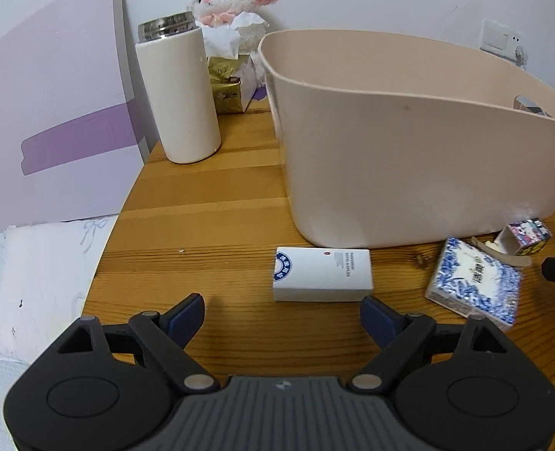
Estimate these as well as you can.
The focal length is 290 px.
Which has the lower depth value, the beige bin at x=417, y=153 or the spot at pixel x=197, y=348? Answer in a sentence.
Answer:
The beige bin at x=417, y=153 sits closer.
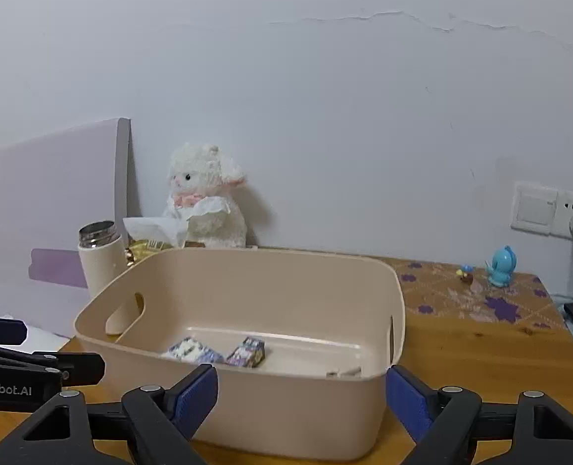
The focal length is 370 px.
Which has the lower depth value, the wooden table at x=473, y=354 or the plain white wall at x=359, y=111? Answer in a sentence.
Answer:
The wooden table sits closer.
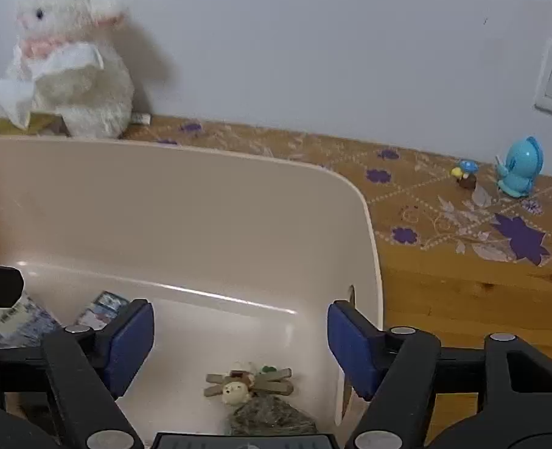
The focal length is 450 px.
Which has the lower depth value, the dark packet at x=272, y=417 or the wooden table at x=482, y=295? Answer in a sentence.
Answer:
The dark packet sits closer.
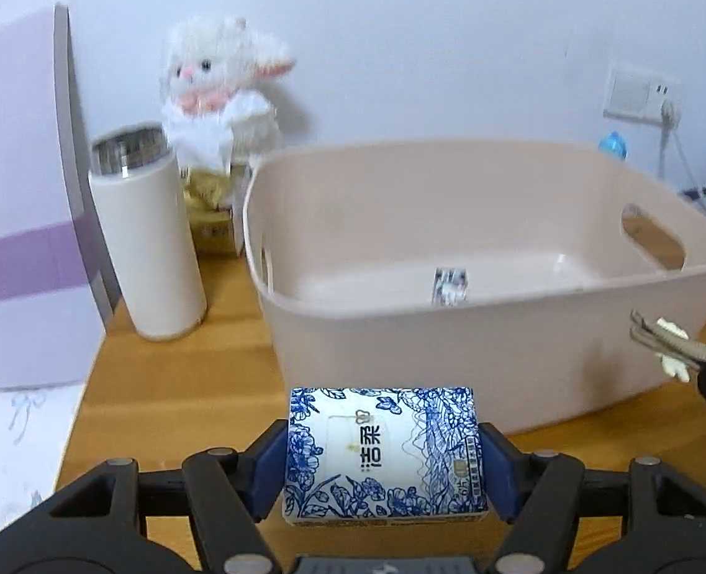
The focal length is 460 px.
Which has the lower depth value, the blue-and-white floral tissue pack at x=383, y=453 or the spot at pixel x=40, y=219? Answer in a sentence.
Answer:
The blue-and-white floral tissue pack at x=383, y=453 sits closer.
